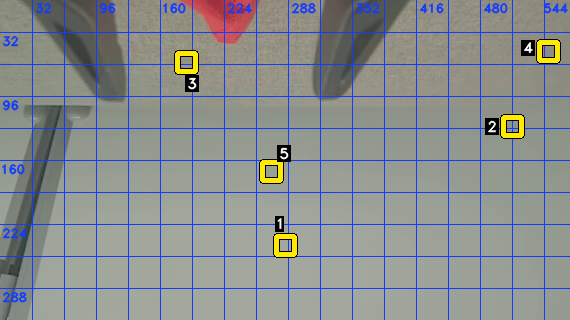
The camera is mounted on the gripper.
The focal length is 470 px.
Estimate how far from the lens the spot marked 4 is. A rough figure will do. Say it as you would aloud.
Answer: three hundred eighty-five millimetres
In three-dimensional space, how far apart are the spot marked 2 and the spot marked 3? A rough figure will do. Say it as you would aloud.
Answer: five hundred sixty-one millimetres
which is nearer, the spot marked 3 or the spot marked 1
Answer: the spot marked 3
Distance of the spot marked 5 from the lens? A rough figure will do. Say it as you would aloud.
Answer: seven hundred fourteen millimetres
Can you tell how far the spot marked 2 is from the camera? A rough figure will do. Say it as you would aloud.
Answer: seven hundred fifty millimetres
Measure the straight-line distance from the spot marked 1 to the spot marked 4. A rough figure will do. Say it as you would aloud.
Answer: four hundred four millimetres
